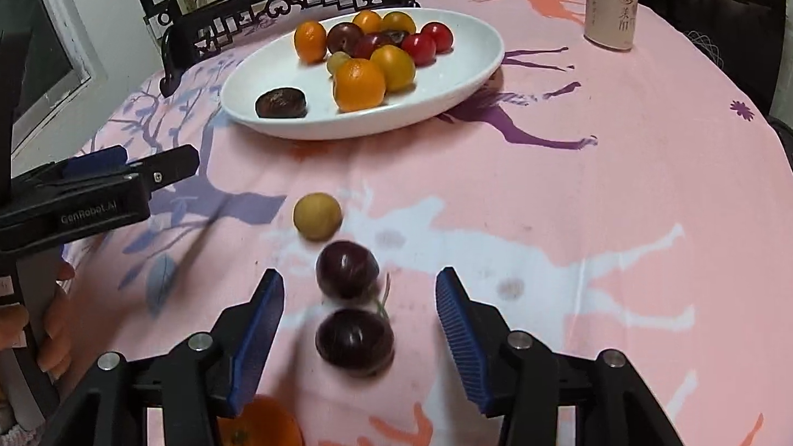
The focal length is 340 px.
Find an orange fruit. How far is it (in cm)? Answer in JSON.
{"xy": [359, 83], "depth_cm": 22.4}
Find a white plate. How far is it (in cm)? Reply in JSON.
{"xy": [258, 73], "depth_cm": 32.8}
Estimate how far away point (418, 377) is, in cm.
12.3
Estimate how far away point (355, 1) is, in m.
0.450
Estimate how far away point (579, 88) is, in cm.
23.4
